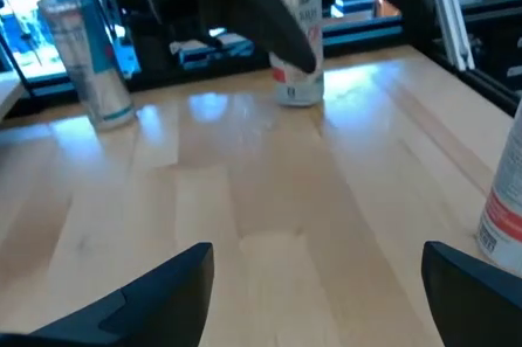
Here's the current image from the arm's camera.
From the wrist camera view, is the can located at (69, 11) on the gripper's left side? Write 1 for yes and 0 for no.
1

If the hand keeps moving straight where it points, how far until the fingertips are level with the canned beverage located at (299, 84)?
31.7 centimeters.

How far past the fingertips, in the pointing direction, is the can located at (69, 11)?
28.9 centimeters.

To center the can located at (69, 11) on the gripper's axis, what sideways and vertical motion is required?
Left: 20.5 centimeters / up: 9.5 centimeters.

